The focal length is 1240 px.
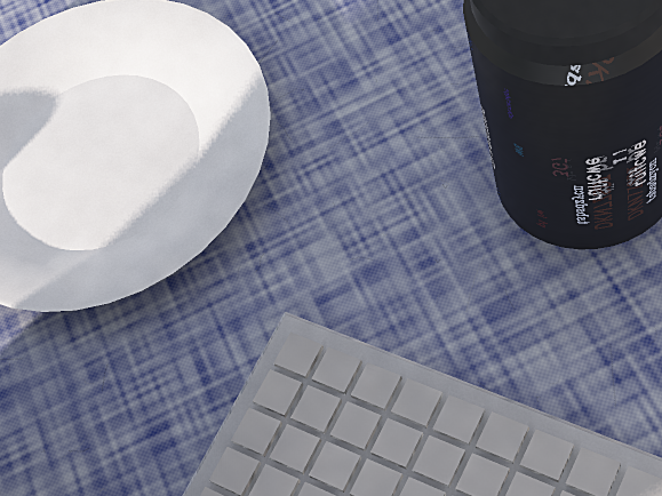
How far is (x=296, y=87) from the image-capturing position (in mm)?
626

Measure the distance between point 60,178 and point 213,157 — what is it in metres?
0.083

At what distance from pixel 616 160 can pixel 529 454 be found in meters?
0.120

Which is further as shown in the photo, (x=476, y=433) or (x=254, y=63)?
(x=254, y=63)

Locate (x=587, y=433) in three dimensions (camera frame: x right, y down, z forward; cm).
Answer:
(10.1, 7.3, 49.1)

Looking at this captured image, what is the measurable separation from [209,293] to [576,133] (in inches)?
7.76

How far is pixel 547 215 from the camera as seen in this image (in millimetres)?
524

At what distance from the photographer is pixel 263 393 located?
0.527m

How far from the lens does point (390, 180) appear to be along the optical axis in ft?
1.924

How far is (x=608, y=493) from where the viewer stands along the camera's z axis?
1.565 feet

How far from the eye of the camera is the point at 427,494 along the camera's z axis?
0.490 metres

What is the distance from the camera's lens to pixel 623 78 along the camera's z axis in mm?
438

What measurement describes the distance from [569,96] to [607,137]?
0.104ft

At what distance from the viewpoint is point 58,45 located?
65.8cm

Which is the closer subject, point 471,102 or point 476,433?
point 476,433

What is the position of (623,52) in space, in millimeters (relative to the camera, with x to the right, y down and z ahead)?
(101, -68, 432)
